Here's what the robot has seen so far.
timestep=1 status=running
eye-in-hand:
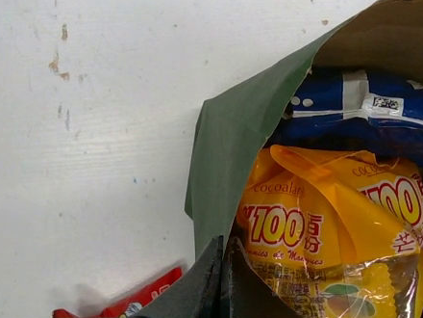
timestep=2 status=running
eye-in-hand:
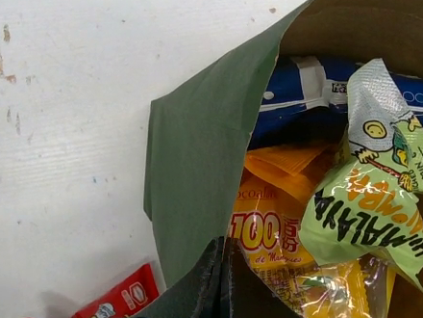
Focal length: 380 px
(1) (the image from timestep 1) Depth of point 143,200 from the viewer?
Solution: 37.3 cm
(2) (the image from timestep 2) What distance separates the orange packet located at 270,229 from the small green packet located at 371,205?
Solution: 4.7 cm
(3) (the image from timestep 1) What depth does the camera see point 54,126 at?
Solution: 37.3 cm
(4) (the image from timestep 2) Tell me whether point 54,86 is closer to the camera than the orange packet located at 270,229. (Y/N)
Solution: N
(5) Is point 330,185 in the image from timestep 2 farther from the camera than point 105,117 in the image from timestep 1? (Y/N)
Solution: N
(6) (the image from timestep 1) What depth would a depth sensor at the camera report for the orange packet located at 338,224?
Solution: 16.9 cm
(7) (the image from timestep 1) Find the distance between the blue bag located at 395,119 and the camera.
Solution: 17.5 cm
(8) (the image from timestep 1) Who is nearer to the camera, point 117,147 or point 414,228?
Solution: Point 414,228
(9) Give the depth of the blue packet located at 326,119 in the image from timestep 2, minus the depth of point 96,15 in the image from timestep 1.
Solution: -20.7 cm
